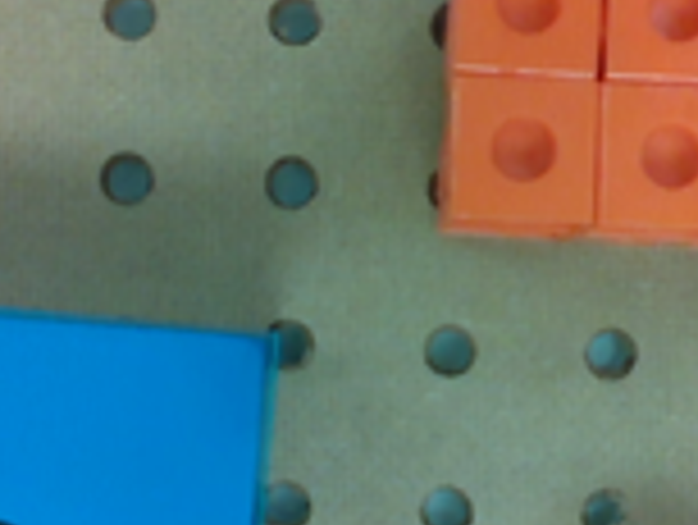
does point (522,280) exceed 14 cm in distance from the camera Yes.
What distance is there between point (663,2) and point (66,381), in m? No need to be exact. 0.09 m.
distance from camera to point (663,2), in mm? 178 mm.
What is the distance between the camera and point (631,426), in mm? 212 mm.
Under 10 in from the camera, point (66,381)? Yes.
